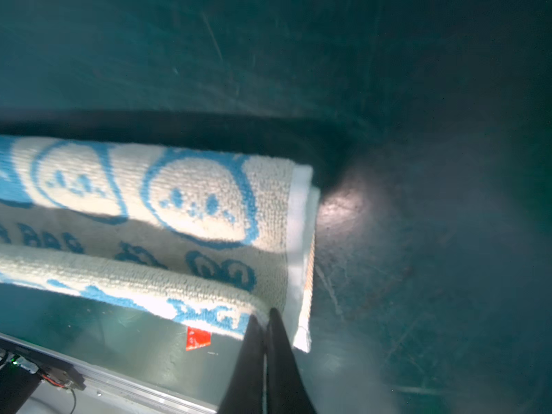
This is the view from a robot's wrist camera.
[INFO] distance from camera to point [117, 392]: 0.36 meters.
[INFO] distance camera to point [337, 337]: 0.15 meters.
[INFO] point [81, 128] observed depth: 0.11 meters.
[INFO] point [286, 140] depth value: 0.09 meters.
